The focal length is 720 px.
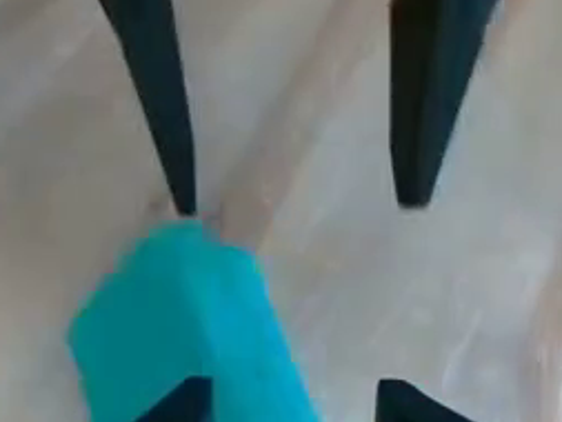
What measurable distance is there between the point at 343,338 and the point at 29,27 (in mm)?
150

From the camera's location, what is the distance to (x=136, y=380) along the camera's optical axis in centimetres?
14.8

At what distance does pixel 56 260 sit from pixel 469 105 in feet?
0.466

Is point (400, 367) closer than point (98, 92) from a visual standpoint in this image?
Yes

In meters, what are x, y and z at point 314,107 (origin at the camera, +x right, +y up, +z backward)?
(0.010, 0.032, -0.235)

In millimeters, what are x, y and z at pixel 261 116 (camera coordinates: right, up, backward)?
(-7, 29, -230)

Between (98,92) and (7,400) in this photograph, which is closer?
(7,400)

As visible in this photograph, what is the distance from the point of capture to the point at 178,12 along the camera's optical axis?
0.258 metres

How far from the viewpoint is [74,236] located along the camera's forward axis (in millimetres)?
193

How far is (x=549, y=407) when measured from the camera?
17.8 centimetres

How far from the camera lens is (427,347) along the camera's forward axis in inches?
7.28

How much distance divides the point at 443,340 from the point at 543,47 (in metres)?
0.132

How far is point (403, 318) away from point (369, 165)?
54 millimetres

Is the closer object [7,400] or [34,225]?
[7,400]

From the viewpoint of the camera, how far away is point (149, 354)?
5.76 inches

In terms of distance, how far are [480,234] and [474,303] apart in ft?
0.079

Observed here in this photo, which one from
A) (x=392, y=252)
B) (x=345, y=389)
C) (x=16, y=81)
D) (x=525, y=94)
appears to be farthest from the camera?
(x=525, y=94)

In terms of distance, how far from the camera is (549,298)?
7.85 inches

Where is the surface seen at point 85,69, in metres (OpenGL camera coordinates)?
(-0.063, 0.045, -0.234)

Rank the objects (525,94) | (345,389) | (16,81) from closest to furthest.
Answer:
(345,389) → (16,81) → (525,94)

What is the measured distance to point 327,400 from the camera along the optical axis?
0.172m

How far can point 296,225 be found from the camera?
20.4 cm
